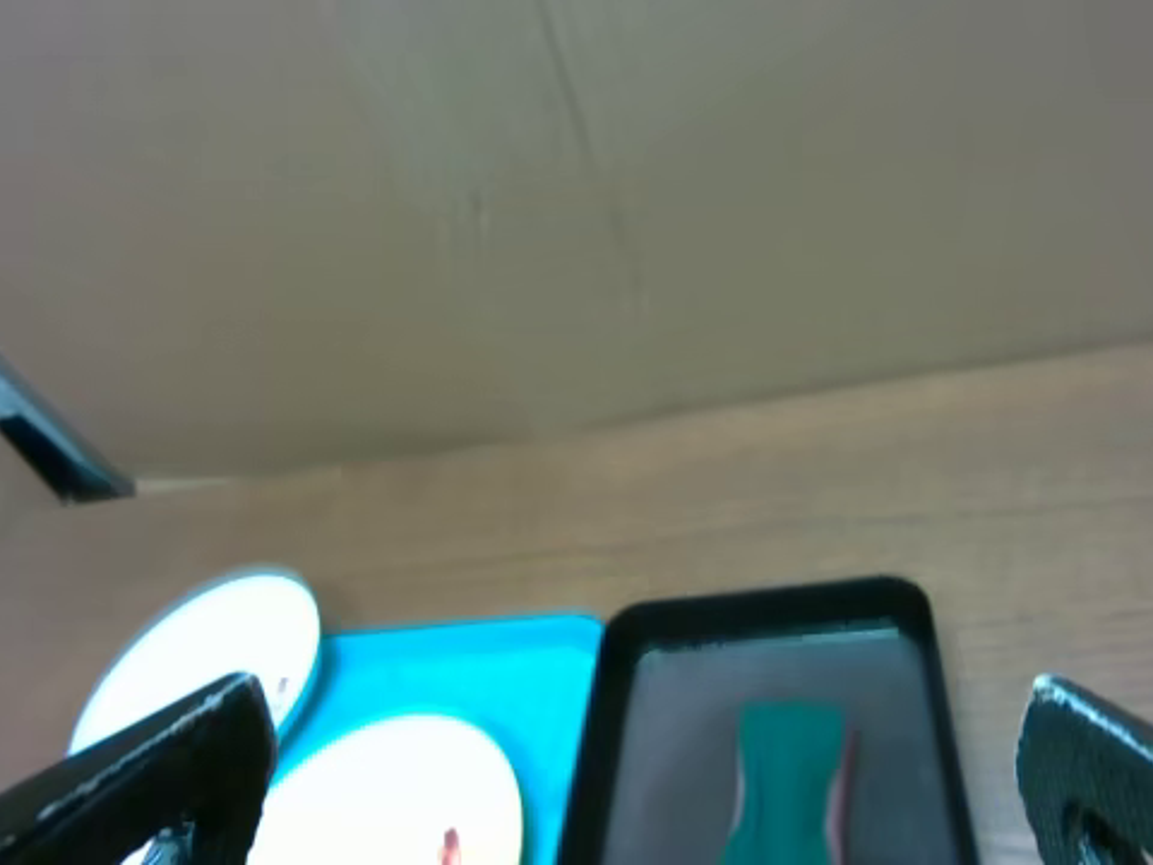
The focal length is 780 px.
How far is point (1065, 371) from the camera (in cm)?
58.5
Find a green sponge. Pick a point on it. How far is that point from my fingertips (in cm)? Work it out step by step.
Where the fingertips would meet: at (639, 715), depth ≈ 9.5 cm
Green sponge: at (796, 736), depth ≈ 38.3 cm
Ahead = object depth - fingertip depth = 38.3 - 9.5 = 28.8 cm
Right of the fingertips ≈ 7.6 cm
Down from the fingertips ≈ 11.6 cm
Total distance = sqrt(ahead^2 + right^2 + down^2) = sqrt(28.8^2 + 7.6^2 + 11.6^2) = 32.0 cm
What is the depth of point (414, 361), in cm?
71.8
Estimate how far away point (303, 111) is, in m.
0.58
